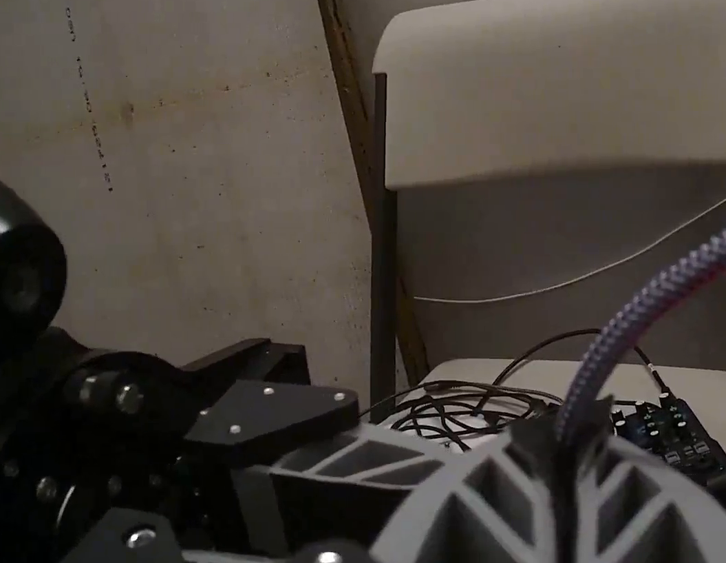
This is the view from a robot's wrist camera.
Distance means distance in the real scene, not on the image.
How far off is the spot at (x=85, y=240) from the spot at (x=76, y=229)? Around 19 mm, point to point.
From where this photo was taken, how far away is the spot at (x=391, y=484)? Close to 145 mm.
How far back from the lens is the spot at (x=76, y=229)? 988 mm, roughly.
Would the spot at (x=667, y=457) be farther from the viewpoint than the spot at (x=510, y=29)? No.
What distance separates the spot at (x=510, y=29) from the spot at (x=256, y=335)? Just about 520 mm.
What depth does the camera see the spot at (x=196, y=253) at? Close to 953 mm.
